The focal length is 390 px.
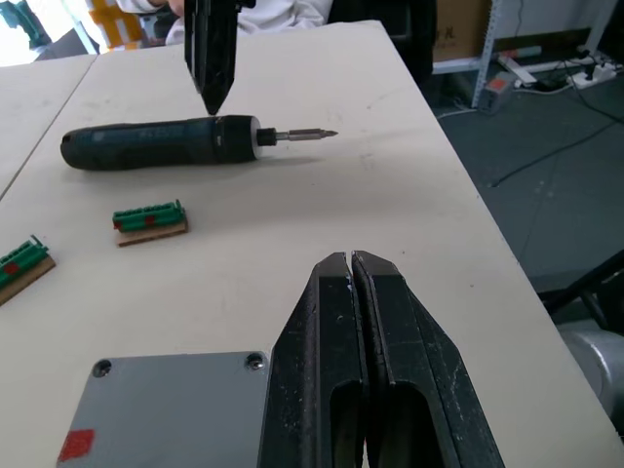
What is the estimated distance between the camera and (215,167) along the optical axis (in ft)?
1.077

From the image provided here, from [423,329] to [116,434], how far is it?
12.7cm

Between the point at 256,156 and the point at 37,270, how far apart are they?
0.180 meters

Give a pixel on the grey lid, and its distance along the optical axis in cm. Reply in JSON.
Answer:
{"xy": [167, 410], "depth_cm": 14.1}

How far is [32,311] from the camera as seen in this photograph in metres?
0.240

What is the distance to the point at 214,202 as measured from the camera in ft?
0.977

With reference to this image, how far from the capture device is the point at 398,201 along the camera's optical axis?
28.5cm

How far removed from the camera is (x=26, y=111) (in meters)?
0.426

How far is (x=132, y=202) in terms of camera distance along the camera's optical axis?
0.304 m

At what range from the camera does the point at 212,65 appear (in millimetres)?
257

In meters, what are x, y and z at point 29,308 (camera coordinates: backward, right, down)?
(-0.242, -0.181, 0.048)

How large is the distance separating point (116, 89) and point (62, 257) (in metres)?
0.265

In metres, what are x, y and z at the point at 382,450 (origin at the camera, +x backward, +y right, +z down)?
(-0.063, 0.012, 0.036)

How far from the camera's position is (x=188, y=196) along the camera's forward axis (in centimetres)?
30.4

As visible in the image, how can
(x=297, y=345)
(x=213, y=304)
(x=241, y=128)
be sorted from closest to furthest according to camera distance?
(x=297, y=345), (x=213, y=304), (x=241, y=128)

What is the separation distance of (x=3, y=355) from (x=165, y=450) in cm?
15.6

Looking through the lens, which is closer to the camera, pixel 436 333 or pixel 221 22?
pixel 436 333
